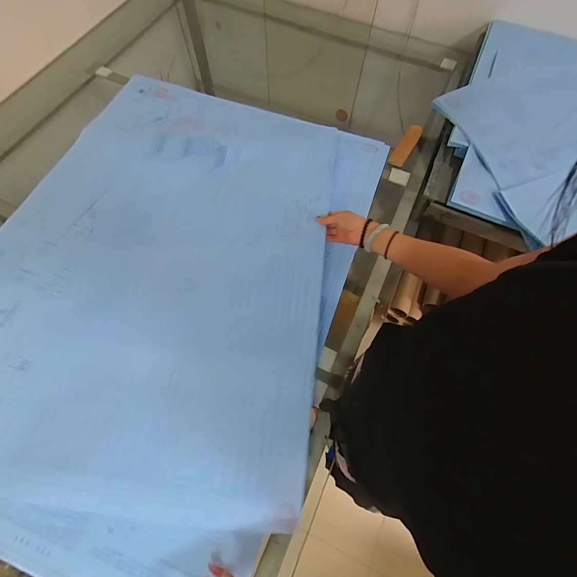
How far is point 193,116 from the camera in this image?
89.7cm

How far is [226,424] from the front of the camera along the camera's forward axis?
54.1 centimetres

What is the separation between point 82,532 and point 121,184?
0.779 metres

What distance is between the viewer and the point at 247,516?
20.00 inches

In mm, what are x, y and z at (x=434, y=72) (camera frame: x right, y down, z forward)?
(540, -800, 1082)

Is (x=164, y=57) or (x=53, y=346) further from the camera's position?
(x=164, y=57)

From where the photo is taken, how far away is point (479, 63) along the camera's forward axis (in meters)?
0.887

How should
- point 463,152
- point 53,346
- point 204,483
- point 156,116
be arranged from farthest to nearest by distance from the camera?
point 156,116 → point 463,152 → point 53,346 → point 204,483

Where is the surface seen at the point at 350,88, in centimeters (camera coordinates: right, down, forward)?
(29.3, -95.0, 138.8)

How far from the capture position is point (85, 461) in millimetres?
552

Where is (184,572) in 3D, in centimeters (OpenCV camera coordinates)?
(-18.0, 49.2, 50.7)

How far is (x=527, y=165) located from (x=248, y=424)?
0.912 m

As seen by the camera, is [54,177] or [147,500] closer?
[147,500]

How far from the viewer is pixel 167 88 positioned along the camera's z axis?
963mm

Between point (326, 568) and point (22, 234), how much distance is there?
1.600 m

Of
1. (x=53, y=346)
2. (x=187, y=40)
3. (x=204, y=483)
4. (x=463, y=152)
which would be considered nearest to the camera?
(x=204, y=483)

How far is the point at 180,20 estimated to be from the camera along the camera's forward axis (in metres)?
1.371

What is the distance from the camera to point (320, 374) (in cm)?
64.7

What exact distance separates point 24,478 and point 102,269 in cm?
43.5

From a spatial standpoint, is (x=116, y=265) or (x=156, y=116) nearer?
(x=116, y=265)

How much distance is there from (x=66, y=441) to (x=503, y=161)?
117.9 centimetres

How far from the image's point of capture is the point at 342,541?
49.65 inches

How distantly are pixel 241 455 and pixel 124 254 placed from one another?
0.525 m
